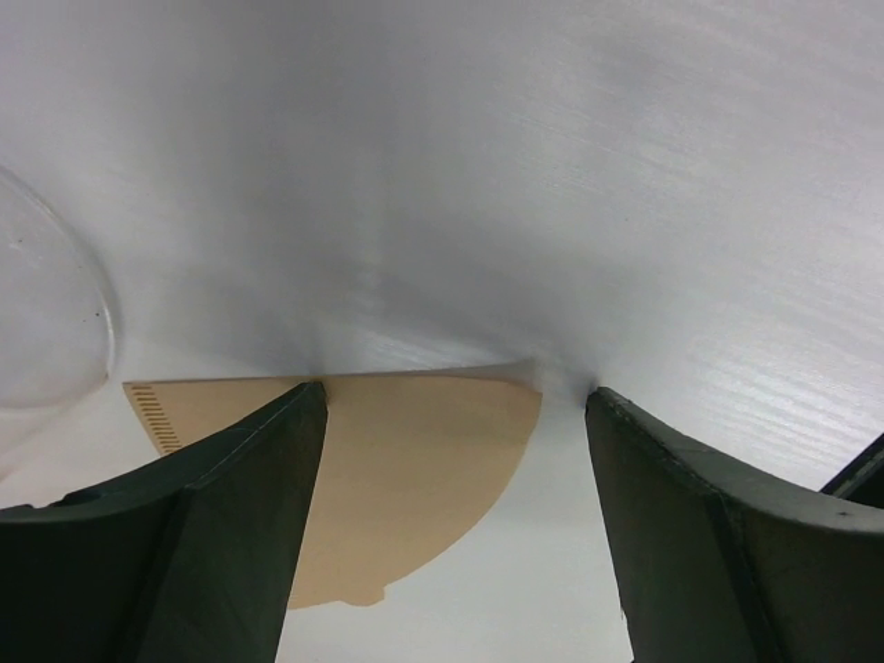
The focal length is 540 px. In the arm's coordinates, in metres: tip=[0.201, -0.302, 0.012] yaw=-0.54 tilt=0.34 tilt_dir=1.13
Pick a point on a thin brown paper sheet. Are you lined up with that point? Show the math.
Thin brown paper sheet: pixel (424, 449)
Where the gripper would land: (452, 401)
Error right in the picture ≈ -0.009 m
Error up in the picture ≈ -0.018 m
Picture right, in the arm's axes = (cos(yaw), sin(yaw)) = (cos(-0.54), sin(-0.54)) = (0.858, -0.514)
Picture up, in the arm's axes = (-sin(yaw), cos(yaw)) = (0.514, 0.858)
Move = error right × picture right + error up × picture up = -0.009 × (0.858, -0.514) + (-0.018) × (0.514, 0.858) = (-0.017, -0.011) m
Target = tip + move = (0.201, -0.302) + (-0.017, -0.011) = (0.184, -0.313) m
Length of the move = √((-0.017)² + (-0.011)²) = 0.02025 m
Lined up (within 0.02 m)? 0.02025 ≥ 0.02, so no
